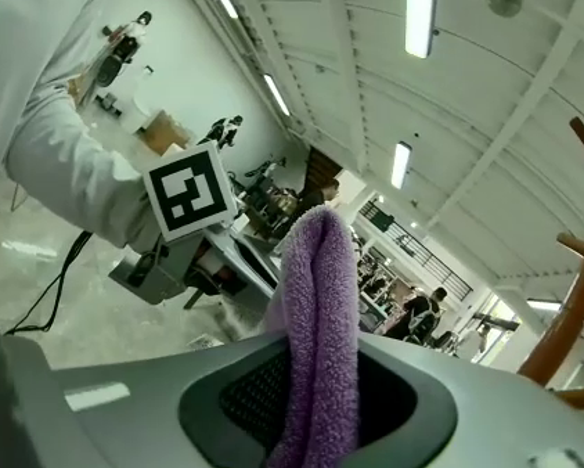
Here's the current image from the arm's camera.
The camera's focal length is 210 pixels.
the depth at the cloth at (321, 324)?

0.3 feet.

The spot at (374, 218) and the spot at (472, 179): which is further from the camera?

The spot at (374, 218).

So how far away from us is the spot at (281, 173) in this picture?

17.6 feet.

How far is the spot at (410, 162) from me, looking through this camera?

9.1 feet.

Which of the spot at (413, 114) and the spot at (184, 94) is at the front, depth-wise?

The spot at (413, 114).

